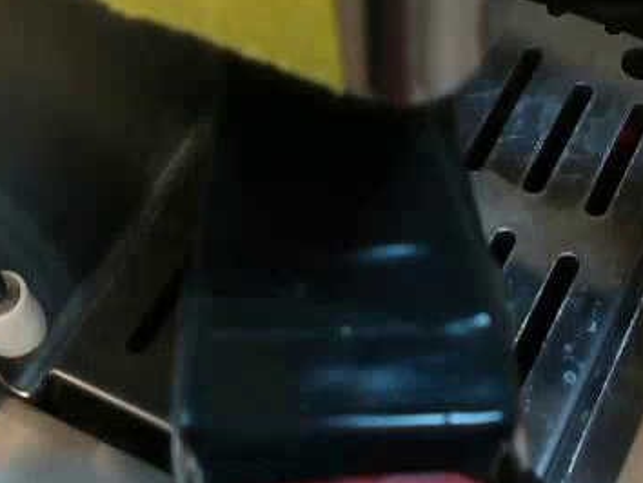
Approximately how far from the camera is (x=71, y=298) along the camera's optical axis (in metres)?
0.251

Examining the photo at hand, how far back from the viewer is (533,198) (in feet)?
0.868

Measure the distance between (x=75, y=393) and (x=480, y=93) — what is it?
12.5 cm

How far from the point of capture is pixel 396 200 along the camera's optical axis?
9.2cm

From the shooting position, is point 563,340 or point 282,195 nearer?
point 282,195

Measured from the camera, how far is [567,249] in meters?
0.257

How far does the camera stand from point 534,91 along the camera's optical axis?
0.282 metres

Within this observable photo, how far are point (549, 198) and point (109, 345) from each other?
0.109m

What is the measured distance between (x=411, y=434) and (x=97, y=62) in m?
0.166

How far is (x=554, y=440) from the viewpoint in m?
0.232

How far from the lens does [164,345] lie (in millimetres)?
249

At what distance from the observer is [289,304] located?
3.36 inches

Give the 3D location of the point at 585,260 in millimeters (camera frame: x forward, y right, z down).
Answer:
(255, 61, 4)

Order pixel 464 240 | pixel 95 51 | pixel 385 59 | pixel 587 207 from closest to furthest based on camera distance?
pixel 385 59 < pixel 464 240 < pixel 95 51 < pixel 587 207

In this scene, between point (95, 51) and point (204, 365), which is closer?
point (204, 365)

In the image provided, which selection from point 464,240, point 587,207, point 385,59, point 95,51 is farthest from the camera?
point 587,207

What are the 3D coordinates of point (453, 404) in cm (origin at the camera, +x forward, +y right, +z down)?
(8.1, 1.0, 1.2)

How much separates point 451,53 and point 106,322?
0.643 ft

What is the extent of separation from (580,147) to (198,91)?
9.5 centimetres

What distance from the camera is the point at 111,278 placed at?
25.9 cm

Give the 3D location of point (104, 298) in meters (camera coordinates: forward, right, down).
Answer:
(0.257, -0.051, 0.013)

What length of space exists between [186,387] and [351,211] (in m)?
0.020

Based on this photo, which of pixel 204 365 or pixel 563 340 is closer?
pixel 204 365
